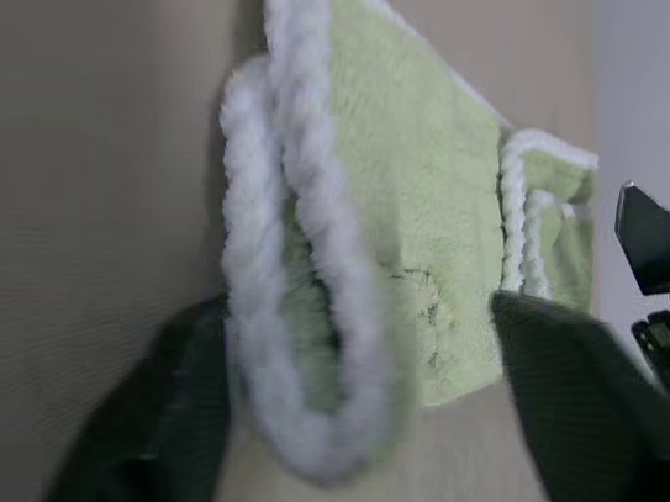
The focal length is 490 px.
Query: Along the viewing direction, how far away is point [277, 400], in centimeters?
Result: Approx. 8.3 centimeters.
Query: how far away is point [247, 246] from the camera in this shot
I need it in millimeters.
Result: Approx. 89 millimeters.
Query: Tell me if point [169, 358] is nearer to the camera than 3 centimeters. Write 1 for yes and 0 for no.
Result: 0
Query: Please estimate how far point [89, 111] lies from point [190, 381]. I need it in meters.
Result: Approx. 0.048 meters.
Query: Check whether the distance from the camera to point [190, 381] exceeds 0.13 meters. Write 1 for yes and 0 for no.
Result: 0
